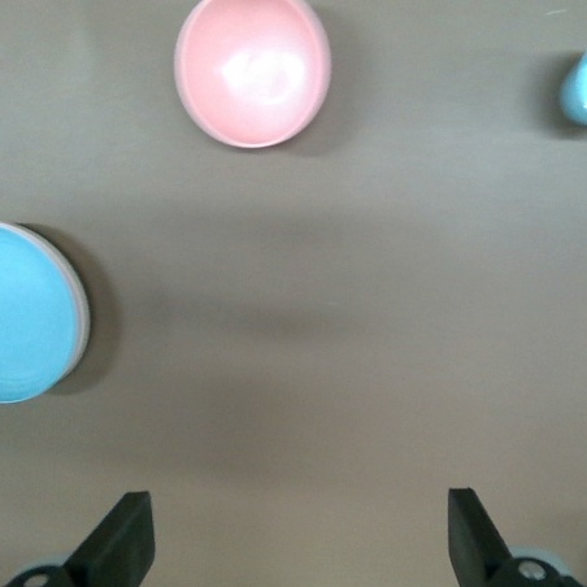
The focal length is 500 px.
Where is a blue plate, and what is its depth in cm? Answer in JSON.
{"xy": [1, 301], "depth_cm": 57.0}
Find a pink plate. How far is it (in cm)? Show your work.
Pixel: (252, 57)
Opposite edges: (175, 74), (329, 74)
Size in pixels = 329 - 175 = 154 px
True size ≈ 14.2 cm
Depth = focal length · true size / size in pixels = 500 · 14.2 / 154 = 46.1 cm
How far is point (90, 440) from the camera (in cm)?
62.5
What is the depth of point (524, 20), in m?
0.459
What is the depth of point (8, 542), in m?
0.680
